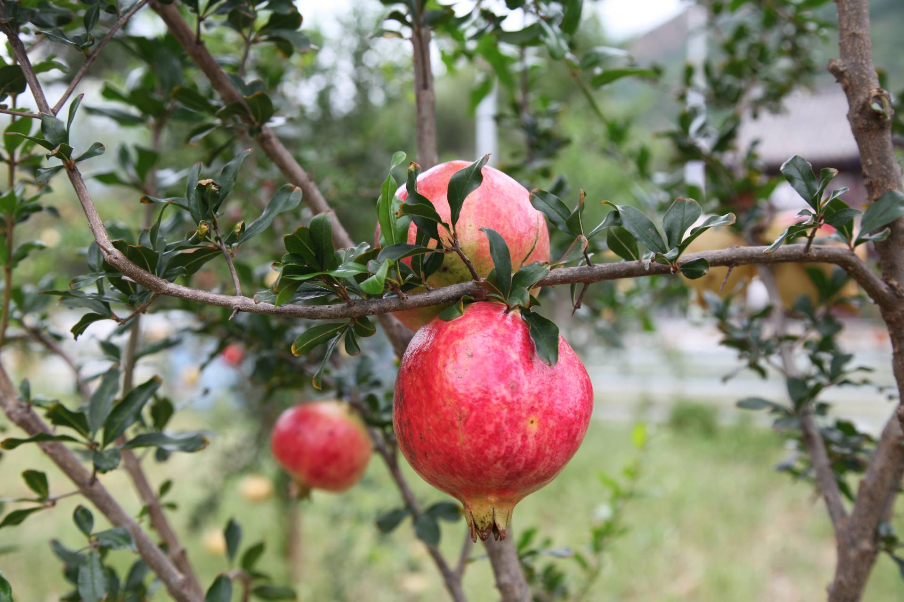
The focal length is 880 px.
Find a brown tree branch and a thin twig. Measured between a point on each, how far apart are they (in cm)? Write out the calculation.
Brown tree branch: pixel (807, 417), depth ≈ 60.6 cm
Thin twig: pixel (228, 264), depth ≈ 39.6 cm
Offset in the image plane ≈ 35.8 cm
Depth offset = 60.6 - 39.6 = 21.0 cm
Straight-line distance = √(offset in the image plane² + depth offset²) = √(35.8² + 21.0²) = 41.5 cm
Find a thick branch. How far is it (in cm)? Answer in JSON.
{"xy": [424, 97], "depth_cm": 55.6}
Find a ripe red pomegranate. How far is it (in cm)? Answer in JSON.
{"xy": [489, 412], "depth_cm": 38.5}
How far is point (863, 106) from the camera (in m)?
0.464
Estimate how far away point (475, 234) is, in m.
0.431
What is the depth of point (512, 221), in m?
0.436
